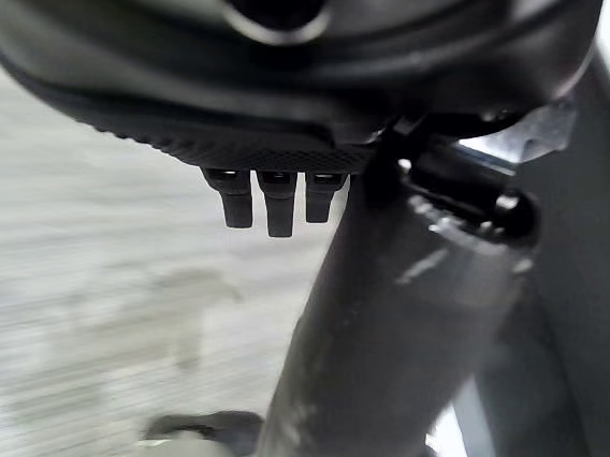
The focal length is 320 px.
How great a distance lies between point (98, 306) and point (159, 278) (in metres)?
0.102

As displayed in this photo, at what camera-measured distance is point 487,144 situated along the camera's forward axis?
5.9 cm

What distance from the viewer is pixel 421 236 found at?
6.1 cm

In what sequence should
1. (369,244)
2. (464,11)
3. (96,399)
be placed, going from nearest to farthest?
(464,11), (369,244), (96,399)

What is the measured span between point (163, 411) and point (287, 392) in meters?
0.582

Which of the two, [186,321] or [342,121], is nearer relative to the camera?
[342,121]

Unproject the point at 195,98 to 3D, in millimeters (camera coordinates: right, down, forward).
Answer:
(-18, -21, 55)

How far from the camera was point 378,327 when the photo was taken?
0.069 metres

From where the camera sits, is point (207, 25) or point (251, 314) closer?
point (207, 25)

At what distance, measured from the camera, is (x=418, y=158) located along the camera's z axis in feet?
0.208

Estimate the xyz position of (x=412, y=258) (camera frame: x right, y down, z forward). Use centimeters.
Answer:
(2.1, 0.6, 6.2)

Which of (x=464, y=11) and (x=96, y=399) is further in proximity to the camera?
(x=96, y=399)

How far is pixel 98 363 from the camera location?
551 mm

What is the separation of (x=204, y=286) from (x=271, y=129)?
0.598 meters

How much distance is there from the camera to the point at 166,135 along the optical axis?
0.066 meters

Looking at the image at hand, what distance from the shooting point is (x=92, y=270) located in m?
0.569

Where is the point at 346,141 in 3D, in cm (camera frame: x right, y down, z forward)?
(0.8, -1.7, 6.3)

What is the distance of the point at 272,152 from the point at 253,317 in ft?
1.950

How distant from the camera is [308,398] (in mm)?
83

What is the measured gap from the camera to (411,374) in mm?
71

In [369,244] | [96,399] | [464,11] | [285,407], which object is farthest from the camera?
[96,399]

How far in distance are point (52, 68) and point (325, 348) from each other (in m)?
0.073
